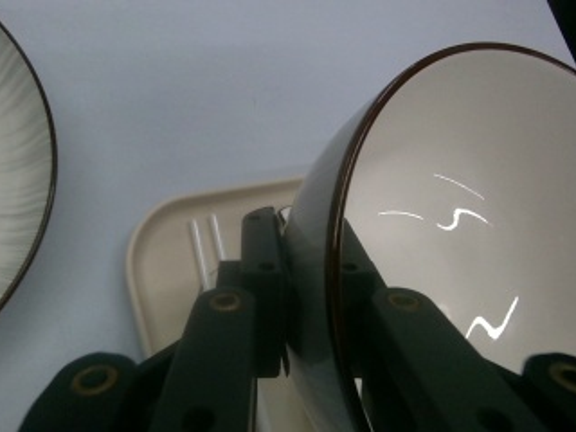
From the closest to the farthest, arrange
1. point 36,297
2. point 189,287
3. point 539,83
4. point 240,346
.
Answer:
1. point 240,346
2. point 539,83
3. point 36,297
4. point 189,287

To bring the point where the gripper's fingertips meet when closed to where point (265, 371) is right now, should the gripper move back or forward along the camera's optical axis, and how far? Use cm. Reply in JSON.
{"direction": "back", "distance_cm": 3.5}

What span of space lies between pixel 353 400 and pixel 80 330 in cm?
12.8

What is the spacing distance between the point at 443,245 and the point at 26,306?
171 mm

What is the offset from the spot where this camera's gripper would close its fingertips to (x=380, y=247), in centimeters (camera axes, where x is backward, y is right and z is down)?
(-5.0, 3.7, 0.6)

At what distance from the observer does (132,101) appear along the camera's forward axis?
190 mm

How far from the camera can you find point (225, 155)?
0.211 m

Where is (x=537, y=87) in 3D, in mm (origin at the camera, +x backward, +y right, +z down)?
(-127, 76, -40)

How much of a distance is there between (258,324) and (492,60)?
0.097 metres

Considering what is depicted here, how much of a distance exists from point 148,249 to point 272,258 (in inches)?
4.19

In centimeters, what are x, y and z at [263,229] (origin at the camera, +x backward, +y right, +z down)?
(-9.6, -0.6, 0.3)

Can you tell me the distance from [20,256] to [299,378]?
0.337 ft

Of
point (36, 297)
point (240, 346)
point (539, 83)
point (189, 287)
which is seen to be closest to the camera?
point (240, 346)

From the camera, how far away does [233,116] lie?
0.221 metres

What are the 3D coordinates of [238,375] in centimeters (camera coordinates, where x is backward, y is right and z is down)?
(-5.4, -0.7, 2.2)

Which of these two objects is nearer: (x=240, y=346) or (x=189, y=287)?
(x=240, y=346)

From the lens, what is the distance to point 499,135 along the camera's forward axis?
0.148m

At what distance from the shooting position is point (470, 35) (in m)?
0.399

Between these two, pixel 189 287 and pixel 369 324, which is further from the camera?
pixel 189 287

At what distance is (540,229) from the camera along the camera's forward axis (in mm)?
166

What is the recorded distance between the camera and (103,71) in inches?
7.32

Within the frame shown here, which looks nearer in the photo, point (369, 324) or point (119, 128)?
point (369, 324)

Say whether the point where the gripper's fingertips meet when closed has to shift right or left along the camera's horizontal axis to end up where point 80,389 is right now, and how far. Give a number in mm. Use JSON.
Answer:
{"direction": "left", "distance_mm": 30}

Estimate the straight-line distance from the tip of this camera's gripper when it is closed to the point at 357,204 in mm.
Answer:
48

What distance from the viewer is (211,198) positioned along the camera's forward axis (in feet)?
0.621

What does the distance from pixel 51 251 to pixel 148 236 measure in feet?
0.131

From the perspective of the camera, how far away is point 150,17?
0.208m
